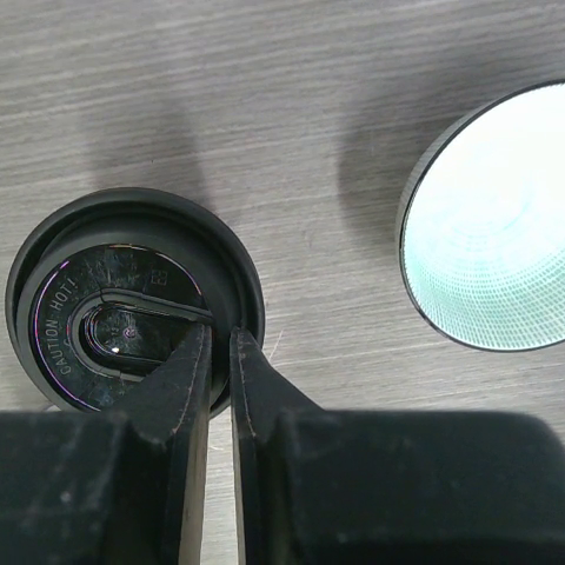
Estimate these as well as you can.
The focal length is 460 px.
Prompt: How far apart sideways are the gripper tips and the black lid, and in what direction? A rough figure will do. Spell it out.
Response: Left four centimetres.

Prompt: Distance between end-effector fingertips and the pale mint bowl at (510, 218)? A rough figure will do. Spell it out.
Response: Seventeen centimetres.

